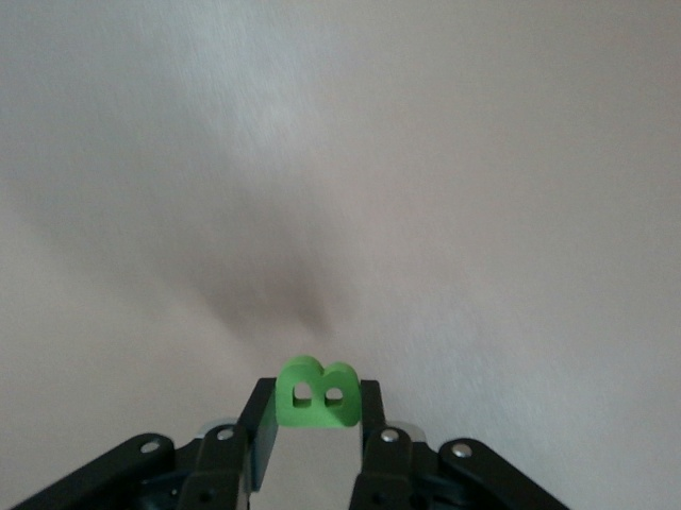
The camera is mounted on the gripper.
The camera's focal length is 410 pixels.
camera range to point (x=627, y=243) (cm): 21
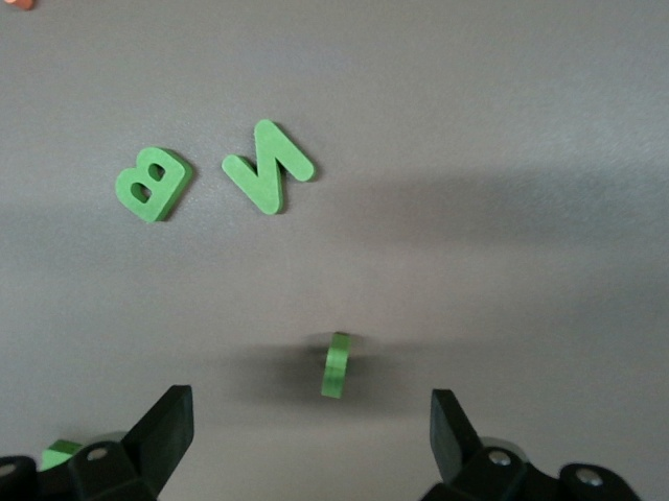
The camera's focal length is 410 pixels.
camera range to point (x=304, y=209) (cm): 18
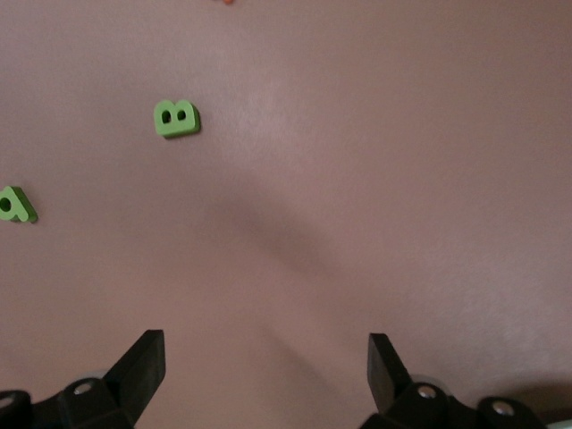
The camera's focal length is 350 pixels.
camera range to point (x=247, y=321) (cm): 25
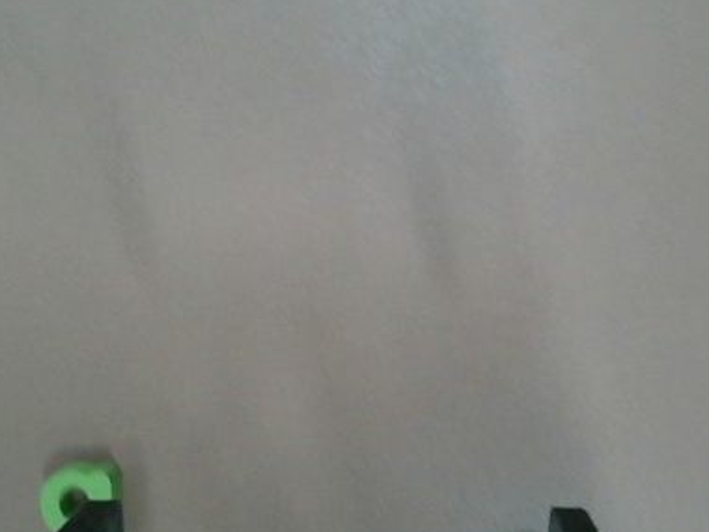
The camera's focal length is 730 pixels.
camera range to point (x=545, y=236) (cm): 23
